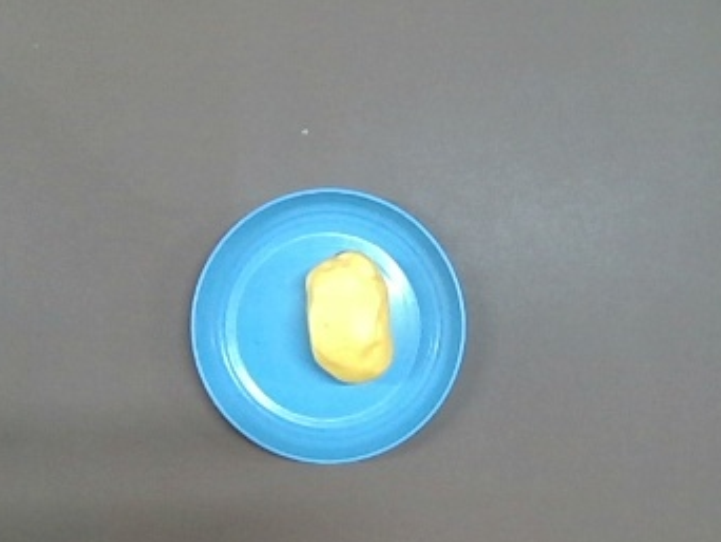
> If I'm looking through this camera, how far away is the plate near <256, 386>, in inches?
~23.5 inches
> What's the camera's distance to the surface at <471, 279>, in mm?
~610 millimetres
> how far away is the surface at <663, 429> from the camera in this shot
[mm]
~606 millimetres
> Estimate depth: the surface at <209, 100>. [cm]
~61.4 centimetres
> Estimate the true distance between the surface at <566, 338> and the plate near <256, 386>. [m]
~0.232 metres
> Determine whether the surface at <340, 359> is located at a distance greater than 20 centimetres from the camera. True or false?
true
